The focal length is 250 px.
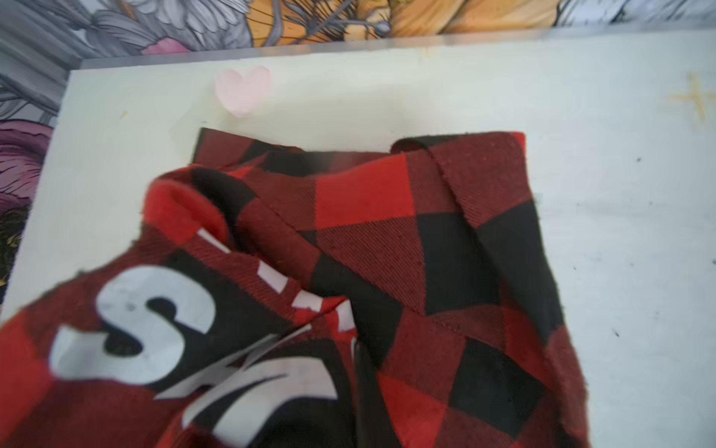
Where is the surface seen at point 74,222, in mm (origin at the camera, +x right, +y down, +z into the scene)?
(-238, 5, 217)

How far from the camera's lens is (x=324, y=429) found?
0.060 meters

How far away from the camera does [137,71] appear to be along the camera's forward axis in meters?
0.242

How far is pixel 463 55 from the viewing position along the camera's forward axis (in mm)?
201

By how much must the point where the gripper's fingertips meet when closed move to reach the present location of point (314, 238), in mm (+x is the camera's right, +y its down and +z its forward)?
(-15, -42, 16)

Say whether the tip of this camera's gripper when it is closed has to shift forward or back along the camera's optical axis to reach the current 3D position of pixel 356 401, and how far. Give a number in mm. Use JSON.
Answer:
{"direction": "back", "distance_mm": 25}

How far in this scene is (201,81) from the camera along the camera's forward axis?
22.9cm

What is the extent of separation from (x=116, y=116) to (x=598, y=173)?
1.298ft

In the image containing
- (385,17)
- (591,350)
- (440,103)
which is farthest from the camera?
(385,17)

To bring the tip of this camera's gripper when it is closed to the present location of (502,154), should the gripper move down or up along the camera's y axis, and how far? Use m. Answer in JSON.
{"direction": "up", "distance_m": 0.075}

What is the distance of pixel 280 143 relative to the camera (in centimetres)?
20.6

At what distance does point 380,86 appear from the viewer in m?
0.205

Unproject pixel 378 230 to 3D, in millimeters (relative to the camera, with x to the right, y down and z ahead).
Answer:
(12, 6, 108)

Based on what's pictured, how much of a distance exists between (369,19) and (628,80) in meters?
0.200

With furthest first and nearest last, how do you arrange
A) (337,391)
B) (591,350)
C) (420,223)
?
(591,350) > (420,223) > (337,391)

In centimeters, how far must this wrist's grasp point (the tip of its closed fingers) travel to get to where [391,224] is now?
5.3

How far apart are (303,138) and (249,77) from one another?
0.257 ft

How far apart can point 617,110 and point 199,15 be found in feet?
1.126

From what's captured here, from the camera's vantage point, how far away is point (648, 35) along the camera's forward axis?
7.25 inches

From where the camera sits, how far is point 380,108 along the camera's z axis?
0.201 meters

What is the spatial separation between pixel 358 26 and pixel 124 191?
9.72 inches

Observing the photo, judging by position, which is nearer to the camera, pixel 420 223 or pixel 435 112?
pixel 420 223

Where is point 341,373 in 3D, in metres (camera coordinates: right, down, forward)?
(-0.003, 0.045, 0.076)

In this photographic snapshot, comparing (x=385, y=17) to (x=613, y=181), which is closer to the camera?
(x=613, y=181)

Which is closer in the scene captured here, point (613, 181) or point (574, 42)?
point (613, 181)

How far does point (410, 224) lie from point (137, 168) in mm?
243

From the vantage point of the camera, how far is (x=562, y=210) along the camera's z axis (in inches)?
6.62
